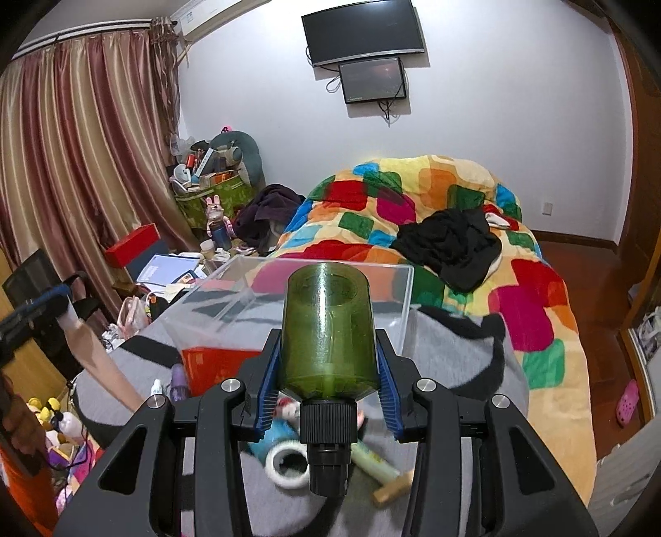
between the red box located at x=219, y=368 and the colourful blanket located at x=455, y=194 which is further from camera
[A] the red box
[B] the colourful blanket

B

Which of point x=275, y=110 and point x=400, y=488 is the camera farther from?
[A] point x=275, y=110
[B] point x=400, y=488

A

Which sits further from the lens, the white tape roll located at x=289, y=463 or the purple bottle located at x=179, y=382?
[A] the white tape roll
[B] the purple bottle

B

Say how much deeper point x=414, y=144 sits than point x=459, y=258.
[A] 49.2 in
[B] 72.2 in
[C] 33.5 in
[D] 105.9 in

C

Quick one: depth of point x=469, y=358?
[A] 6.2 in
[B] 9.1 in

B

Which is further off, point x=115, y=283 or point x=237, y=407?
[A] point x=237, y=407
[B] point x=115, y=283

B

